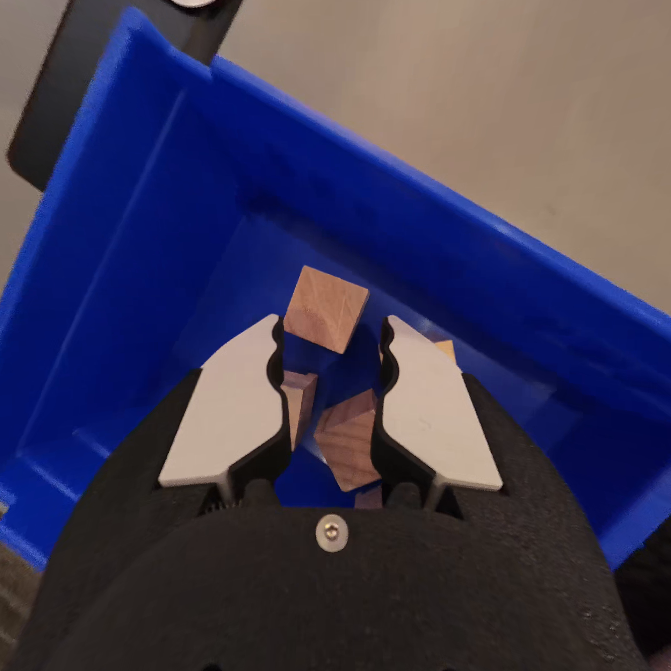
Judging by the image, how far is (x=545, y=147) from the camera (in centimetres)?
16.8

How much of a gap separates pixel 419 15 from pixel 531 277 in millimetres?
190

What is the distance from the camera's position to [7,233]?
227 mm

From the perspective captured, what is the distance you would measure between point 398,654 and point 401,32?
0.878 feet

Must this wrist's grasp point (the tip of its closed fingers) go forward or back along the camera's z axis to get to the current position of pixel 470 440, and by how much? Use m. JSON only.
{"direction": "back", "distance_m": 0.073}

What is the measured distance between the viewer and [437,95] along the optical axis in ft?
0.569

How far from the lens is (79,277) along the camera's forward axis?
4.98 inches

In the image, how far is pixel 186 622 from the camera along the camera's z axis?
0.040m

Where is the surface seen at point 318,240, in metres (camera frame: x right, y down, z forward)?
(-0.012, -0.064, 0.192)

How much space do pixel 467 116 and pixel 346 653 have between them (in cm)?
23.6

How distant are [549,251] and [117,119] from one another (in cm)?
15.6

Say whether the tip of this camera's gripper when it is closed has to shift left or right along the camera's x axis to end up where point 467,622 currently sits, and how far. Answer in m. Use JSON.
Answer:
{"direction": "right", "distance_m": 0.020}

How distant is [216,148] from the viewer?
145 millimetres

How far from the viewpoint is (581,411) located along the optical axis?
17.7cm

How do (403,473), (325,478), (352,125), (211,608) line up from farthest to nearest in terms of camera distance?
(325,478), (352,125), (403,473), (211,608)

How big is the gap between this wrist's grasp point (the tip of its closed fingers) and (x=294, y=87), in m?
0.163

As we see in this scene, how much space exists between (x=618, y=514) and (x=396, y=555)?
0.543ft

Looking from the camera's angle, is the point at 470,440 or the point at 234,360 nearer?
the point at 470,440

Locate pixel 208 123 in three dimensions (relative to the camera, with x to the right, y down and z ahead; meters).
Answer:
(-0.060, -0.100, 0.133)

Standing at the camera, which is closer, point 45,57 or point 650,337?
point 650,337

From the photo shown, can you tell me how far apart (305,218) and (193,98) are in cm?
8.4

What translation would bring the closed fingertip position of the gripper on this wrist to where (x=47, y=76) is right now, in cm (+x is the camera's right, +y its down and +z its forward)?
(-21.3, -18.4, 6.4)

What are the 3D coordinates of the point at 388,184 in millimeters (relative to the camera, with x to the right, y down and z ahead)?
(18, -51, 94)

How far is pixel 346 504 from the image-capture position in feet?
0.661

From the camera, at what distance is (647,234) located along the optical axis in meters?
0.164

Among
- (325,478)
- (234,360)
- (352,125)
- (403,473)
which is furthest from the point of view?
(325,478)

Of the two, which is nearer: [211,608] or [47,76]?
[211,608]
